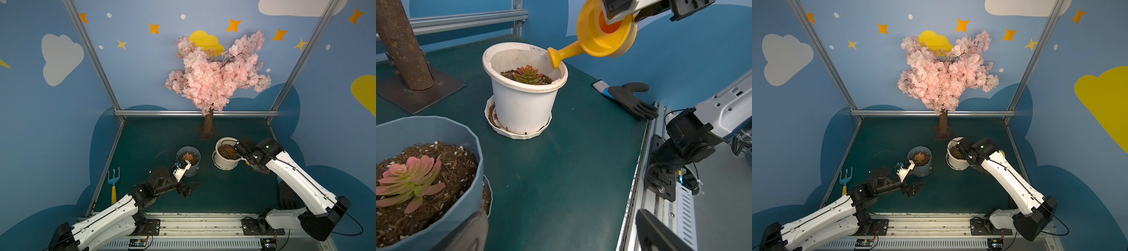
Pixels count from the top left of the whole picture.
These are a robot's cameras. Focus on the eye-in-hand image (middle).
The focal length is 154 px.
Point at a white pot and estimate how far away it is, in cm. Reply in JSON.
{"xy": [523, 109], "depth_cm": 29.8}
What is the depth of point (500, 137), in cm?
34.5
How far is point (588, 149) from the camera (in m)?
0.39
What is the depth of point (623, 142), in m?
0.44
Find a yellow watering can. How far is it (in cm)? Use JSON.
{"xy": [604, 36], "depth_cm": 26.2}
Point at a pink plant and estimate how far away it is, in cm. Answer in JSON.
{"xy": [407, 180], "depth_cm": 16.4}
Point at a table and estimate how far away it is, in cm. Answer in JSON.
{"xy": [571, 167], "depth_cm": 34.2}
